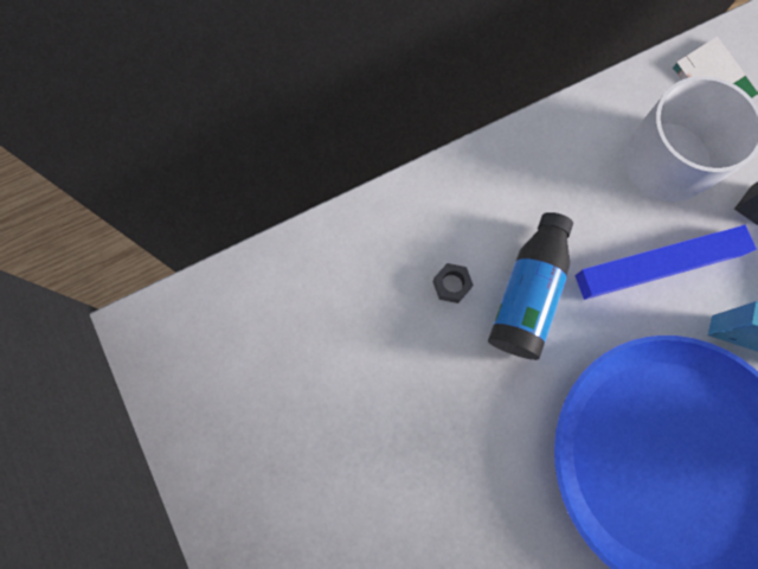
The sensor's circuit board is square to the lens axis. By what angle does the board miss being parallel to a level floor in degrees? 14
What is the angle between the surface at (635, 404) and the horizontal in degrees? 0
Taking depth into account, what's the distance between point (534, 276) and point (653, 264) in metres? 0.120
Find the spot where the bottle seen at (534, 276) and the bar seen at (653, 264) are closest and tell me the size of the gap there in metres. 0.013
